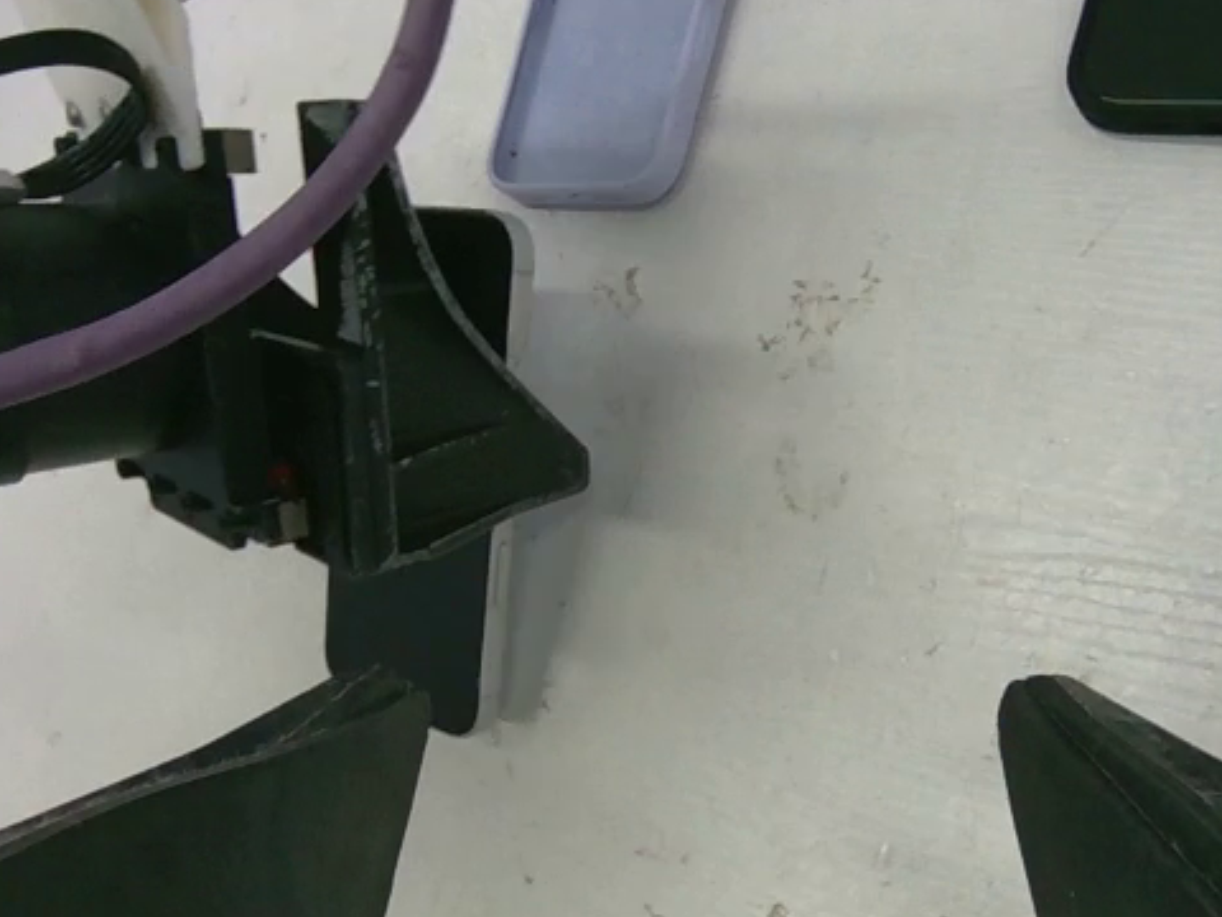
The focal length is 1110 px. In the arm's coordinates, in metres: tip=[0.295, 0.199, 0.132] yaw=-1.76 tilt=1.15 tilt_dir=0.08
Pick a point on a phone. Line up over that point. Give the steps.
Phone: at (413, 635)
Going straight down, the gripper lands at: (995, 727)
Error right in the picture ≈ -0.165 m
Error up in the picture ≈ 0.029 m
Picture right, in the arm's axes = (cos(yaw), sin(yaw)) = (cos(-1.76), sin(-1.76)) = (-0.188, -0.982)
Picture up, in the arm's axes = (-sin(yaw), cos(yaw)) = (0.982, -0.188)
Move = error right · picture right + error up · picture up = -0.165 · (-0.188, -0.982) + 0.029 · (0.982, -0.188) = (0.059, 0.157) m
Goal = tip + move = (0.295, 0.199) + (0.059, 0.157) = (0.354, 0.356) m
Distance to move = √(0.059² + 0.157²) = 0.168 m
Lined up already (within 0.02 m)? 0.168 ≥ 0.02, so no
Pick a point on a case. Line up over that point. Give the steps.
Case: at (625, 75)
Going straight down, the gripper lands at: (995, 727)
Error right in the picture ≈ -0.108 m
Error up in the picture ≈ 0.207 m
Picture right, in the arm's axes = (cos(yaw), sin(yaw)) = (cos(-1.76), sin(-1.76)) = (-0.188, -0.982)
Picture up, in the arm's axes = (-sin(yaw), cos(yaw)) = (0.982, -0.188)
Move = error right · picture right + error up · picture up = -0.108 · (-0.188, -0.982) + 0.207 · (0.982, -0.188) = (0.224, 0.067) m
Goal = tip + move = (0.295, 0.199) + (0.224, 0.067) = (0.519, 0.266) m
Distance to move = √(0.224² + 0.067²) = 0.234 m
Lined up already (within 0.02 m)? 0.234 ≥ 0.02, so no
